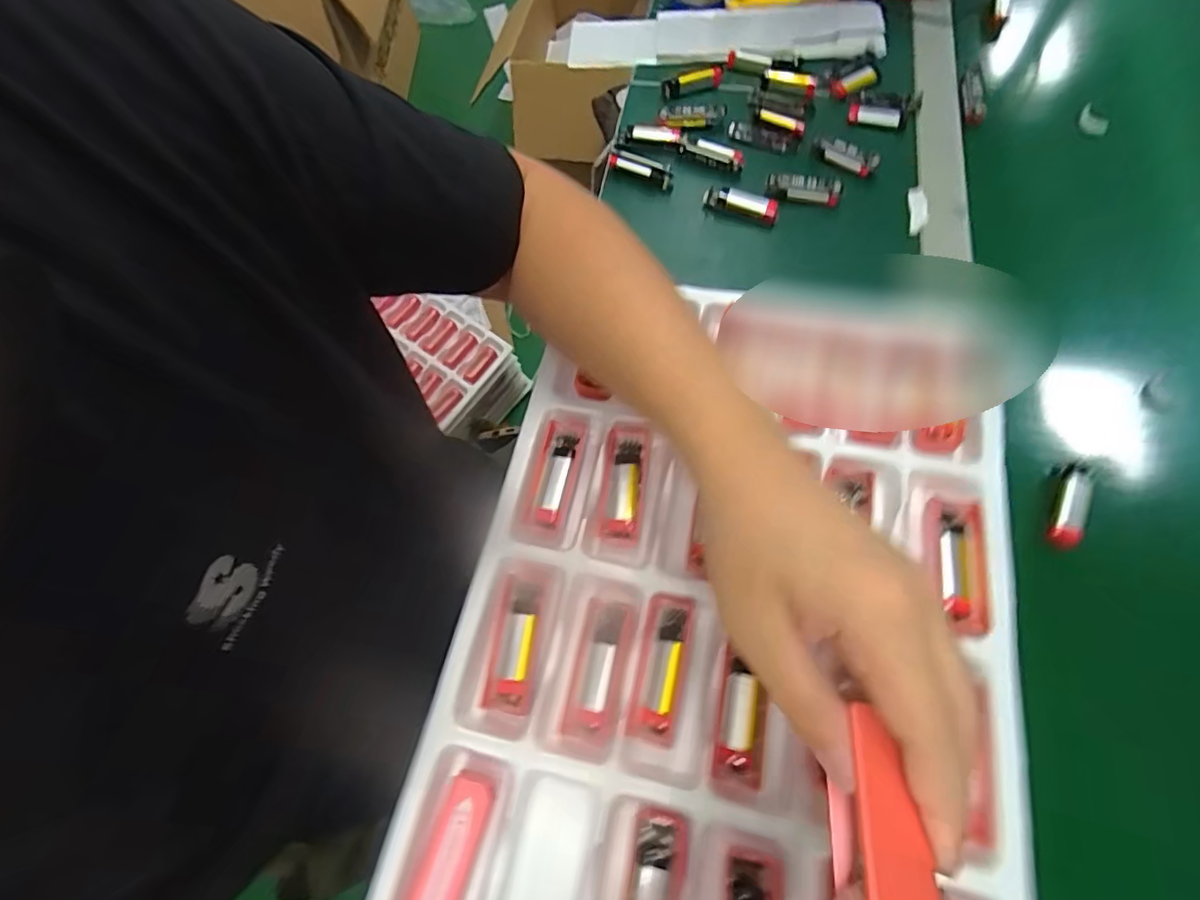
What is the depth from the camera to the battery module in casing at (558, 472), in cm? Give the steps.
Edges: (571, 415), (536, 527)
Actual size across the view: about 8.1 cm
Apparent size = sqrt((571 - 536)^2 + (527 - 415)^2) = 117 px
Focal length: about 540 px
Distance from the camera = focal length * actual size / apparent size = 540 * 8.1 / 117 = 37.4 cm
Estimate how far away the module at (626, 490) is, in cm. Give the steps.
Edges: (630, 424), (616, 540)
Actual size across the view: about 7.9 cm
Apparent size = sqrt((630 - 616)^2 + (540 - 424)^2) = 117 px
Distance from the camera = focal length * actual size / apparent size = 540 * 7.9 / 117 = 36.5 cm
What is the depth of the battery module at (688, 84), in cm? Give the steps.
Edges: (661, 89), (723, 74)
Actual size across the view: about 6.6 cm
Apparent size = sqrt((723 - 661)^2 + (89 - 74)^2) = 64 px
Distance from the camera = focal length * actual size / apparent size = 540 * 6.6 / 64 = 55.7 cm
